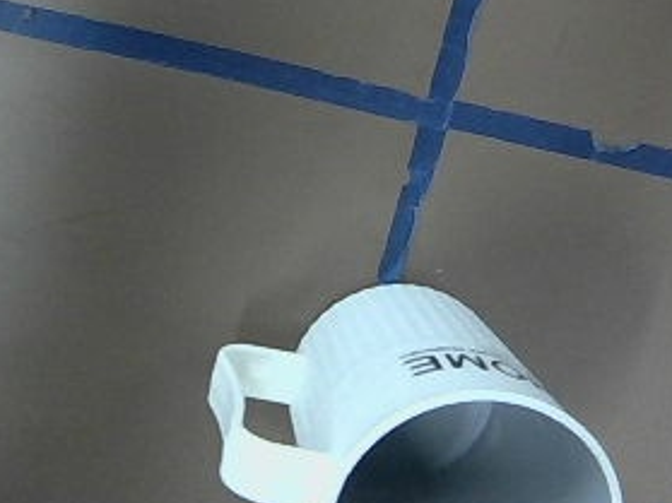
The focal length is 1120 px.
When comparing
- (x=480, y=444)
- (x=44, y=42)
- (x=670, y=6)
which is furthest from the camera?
(x=480, y=444)

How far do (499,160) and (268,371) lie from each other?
0.11 metres

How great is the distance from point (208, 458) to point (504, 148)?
0.15m

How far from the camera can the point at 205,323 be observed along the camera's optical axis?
1.286 feet

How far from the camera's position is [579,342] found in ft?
1.37

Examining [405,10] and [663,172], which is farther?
[663,172]

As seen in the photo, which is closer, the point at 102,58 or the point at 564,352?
the point at 102,58

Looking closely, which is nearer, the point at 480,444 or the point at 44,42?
the point at 44,42

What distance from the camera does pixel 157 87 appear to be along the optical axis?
1.193 ft

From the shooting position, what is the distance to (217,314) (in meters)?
0.39

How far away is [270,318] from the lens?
0.40 meters

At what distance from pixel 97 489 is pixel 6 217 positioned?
106 millimetres

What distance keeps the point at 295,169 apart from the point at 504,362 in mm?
95

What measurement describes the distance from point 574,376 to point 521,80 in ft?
0.36

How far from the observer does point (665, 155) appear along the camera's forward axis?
39.9 cm

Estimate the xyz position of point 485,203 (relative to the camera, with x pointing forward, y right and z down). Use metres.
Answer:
(0.395, 0.051, -0.017)

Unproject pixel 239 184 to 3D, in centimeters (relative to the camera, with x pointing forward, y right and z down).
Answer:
(37.9, -3.3, -2.3)

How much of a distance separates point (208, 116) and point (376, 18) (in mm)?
65

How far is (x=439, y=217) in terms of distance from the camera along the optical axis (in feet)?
1.29

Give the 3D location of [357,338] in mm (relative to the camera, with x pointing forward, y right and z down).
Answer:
(360, 6, 27)

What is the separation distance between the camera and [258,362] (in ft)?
1.24

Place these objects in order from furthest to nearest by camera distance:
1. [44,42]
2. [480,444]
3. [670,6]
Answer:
[480,444], [670,6], [44,42]

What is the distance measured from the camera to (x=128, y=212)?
375mm
